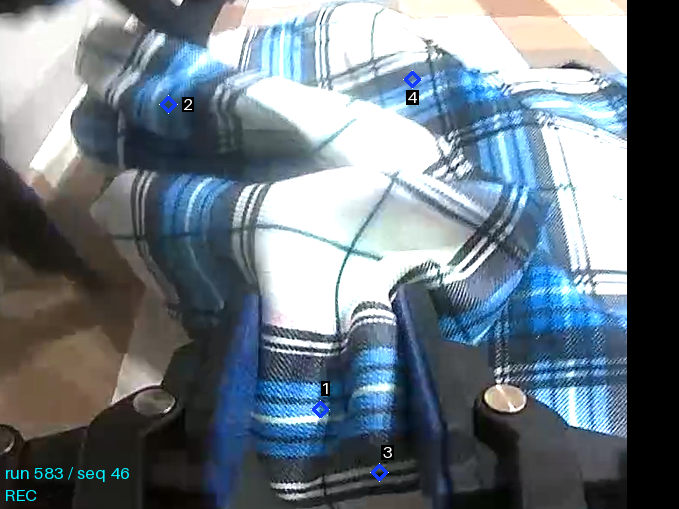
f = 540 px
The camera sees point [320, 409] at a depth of 123 mm.
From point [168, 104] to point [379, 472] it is 125 mm.
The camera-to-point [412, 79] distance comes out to 213 mm.
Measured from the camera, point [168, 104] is 165 mm away.
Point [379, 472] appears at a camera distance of 114 mm.
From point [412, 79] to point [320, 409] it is 147 mm.
